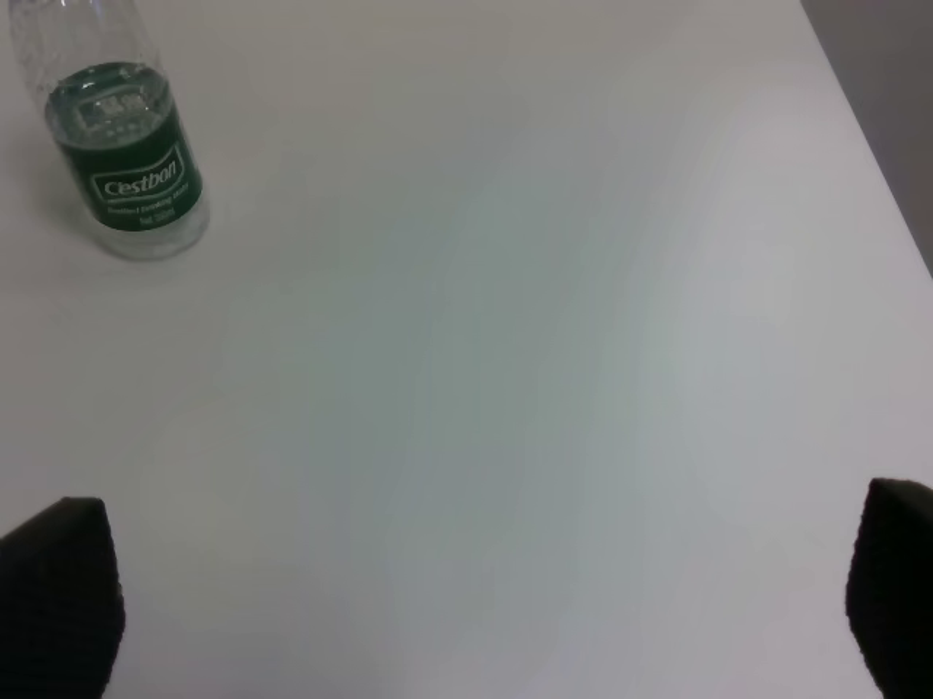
| gripper-frame up/down to the bottle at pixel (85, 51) | up: 52 mm |
| L/R of the bottle w.r.t. gripper | left |
| camera-to-bottle distance | 329 mm |
